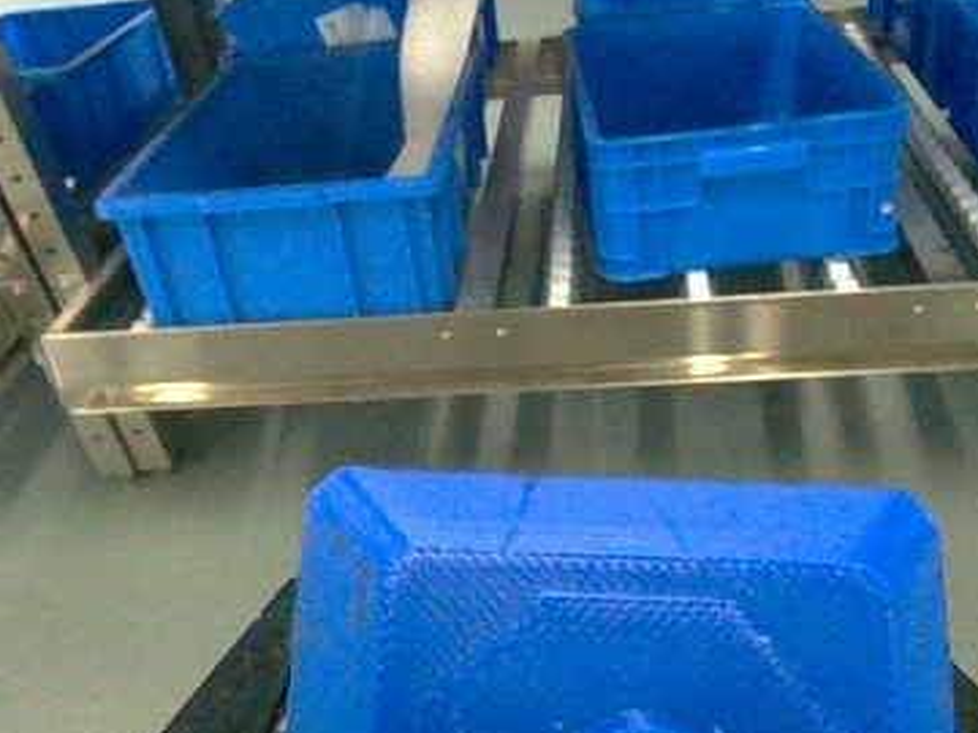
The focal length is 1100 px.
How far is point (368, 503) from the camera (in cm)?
7.3
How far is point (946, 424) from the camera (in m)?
1.414
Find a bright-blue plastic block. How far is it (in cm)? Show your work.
Pixel: (618, 709)
Endpoints: (286, 718), (954, 718)
Size in the image = 954 - 286 = 668 px
Physical size ≈ 4.3 cm
Depth = focal length * physical size / size in the image = 1100 * 4.3 / 668 = 7.1 cm
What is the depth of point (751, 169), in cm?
108.0
